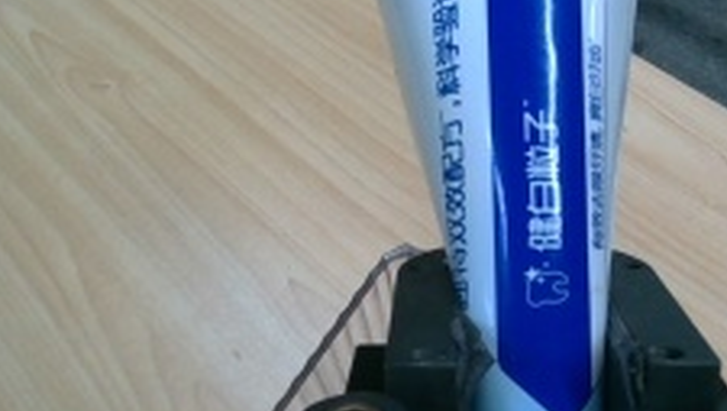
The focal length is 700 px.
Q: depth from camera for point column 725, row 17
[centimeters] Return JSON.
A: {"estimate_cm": 119.4}
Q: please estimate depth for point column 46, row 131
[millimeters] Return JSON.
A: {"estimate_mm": 366}
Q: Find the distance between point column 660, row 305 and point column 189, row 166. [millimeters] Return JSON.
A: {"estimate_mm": 288}
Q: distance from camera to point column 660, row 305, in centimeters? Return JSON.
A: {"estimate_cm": 8.2}
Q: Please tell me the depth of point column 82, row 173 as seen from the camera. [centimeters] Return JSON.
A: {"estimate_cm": 34.9}
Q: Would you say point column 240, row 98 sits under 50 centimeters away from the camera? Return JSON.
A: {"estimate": true}
